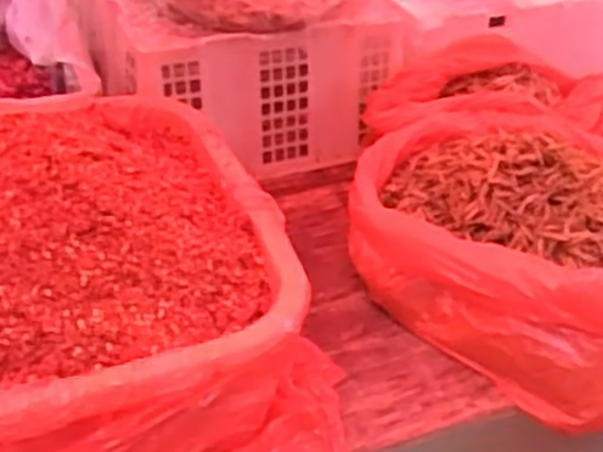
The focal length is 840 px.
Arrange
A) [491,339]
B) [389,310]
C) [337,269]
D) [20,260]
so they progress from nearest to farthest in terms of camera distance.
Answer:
1. [20,260]
2. [491,339]
3. [389,310]
4. [337,269]

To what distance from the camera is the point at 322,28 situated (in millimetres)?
938

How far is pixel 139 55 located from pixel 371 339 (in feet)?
1.27

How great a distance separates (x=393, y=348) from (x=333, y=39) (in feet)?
1.24

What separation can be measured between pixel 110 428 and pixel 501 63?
654 millimetres

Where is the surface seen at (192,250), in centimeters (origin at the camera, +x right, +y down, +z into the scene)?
(-7.8, 1.7, 62.9)

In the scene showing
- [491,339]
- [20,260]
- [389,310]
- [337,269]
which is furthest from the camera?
[337,269]

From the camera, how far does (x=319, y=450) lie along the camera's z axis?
0.65 meters

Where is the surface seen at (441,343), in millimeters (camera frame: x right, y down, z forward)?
(124, 102, 739)

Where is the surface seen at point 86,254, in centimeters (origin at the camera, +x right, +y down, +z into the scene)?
(-14.1, 1.8, 58.4)

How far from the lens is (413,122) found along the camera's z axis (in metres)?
0.87

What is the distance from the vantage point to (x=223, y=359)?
56.1 centimetres

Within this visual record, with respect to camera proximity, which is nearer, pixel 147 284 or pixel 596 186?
pixel 147 284

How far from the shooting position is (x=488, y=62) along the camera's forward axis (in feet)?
3.26

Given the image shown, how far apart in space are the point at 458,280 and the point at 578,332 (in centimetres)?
10.6

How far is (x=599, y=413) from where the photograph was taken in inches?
26.24

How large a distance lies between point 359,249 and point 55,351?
312mm

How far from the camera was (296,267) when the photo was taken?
2.097 ft

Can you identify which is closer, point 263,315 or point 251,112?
point 263,315

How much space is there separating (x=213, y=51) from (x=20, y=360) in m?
0.45

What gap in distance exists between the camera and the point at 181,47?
884mm

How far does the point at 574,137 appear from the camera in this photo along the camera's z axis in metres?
0.86

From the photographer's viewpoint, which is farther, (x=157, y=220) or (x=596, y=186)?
(x=596, y=186)
